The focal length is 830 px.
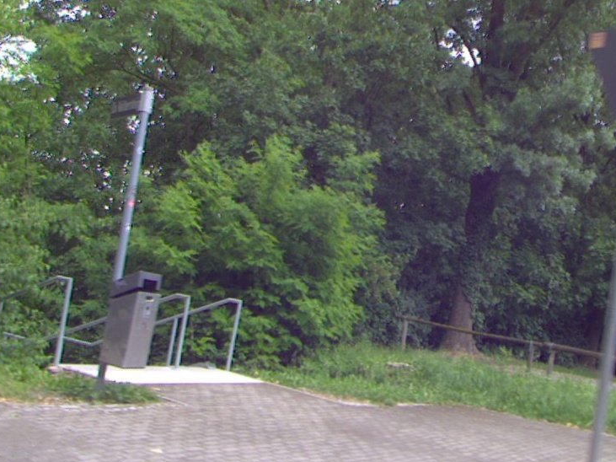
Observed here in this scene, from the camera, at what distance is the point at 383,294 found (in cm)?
1831

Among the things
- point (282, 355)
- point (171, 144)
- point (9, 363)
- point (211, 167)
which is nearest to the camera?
point (9, 363)

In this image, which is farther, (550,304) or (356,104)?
(550,304)

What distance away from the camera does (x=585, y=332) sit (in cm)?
2742

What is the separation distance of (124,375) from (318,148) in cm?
1021

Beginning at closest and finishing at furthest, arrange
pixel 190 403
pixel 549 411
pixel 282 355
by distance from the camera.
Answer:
pixel 190 403 → pixel 549 411 → pixel 282 355

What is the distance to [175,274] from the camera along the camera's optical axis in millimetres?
16787

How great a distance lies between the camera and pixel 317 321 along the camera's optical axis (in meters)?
15.6

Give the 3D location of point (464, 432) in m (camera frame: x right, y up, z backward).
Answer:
(1.85, -2.26, -9.51)

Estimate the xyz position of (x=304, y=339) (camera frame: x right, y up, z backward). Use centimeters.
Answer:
(-4, -205, -1630)

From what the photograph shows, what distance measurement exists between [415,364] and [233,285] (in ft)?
13.7

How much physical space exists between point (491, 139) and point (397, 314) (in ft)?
16.8

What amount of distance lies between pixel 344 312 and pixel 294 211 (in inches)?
83.7

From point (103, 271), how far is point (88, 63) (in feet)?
14.3

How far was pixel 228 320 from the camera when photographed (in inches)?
623

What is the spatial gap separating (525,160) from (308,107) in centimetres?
543

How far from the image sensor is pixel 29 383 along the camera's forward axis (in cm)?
823

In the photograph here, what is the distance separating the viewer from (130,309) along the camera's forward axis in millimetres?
7643

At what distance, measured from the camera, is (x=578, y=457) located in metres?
8.66

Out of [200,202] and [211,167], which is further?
[211,167]

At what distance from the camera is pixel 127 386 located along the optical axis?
322 inches

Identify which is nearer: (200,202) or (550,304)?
(200,202)

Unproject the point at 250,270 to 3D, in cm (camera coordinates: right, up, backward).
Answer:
(-105, -71, -1580)
